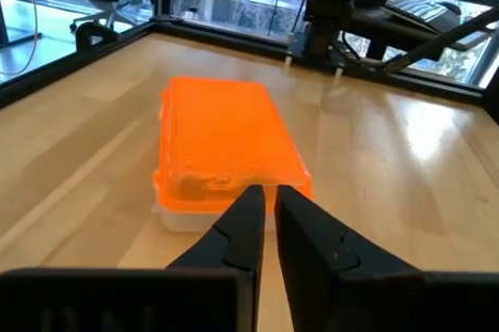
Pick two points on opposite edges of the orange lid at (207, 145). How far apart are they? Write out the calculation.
Physical size: about 12.6 cm
Edges: (160, 145), (293, 145)
Size in pixels = 293 - 160 = 133 px
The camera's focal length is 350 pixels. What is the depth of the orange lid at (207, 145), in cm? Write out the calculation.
Distance from the camera = focal length * physical size / size in pixels = 350 * 12.6 / 133 = 33.2 cm
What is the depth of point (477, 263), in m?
0.318
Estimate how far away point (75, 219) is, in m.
0.291
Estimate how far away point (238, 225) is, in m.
0.076
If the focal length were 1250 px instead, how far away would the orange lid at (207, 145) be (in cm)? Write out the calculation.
Distance from the camera = focal length * physical size / size in pixels = 1250 * 12.6 / 133 = 118.4 cm
